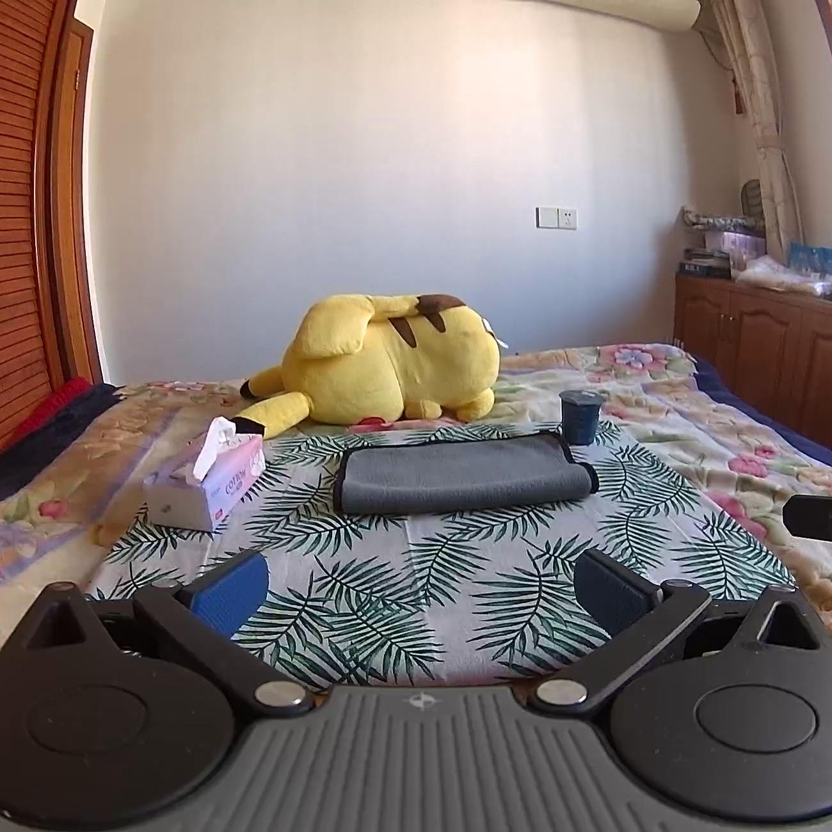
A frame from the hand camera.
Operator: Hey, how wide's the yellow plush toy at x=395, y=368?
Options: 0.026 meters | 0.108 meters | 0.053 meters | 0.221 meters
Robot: 0.221 meters
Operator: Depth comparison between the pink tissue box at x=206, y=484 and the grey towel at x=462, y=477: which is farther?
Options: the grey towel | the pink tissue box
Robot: the grey towel
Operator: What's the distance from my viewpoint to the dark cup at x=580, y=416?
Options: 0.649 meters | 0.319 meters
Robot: 0.649 meters
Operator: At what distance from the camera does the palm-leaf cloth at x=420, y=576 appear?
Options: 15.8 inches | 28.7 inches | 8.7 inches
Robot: 15.8 inches
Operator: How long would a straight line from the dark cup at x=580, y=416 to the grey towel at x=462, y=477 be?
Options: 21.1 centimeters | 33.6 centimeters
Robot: 21.1 centimeters
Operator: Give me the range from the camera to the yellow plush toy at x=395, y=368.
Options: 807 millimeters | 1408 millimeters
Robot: 807 millimeters
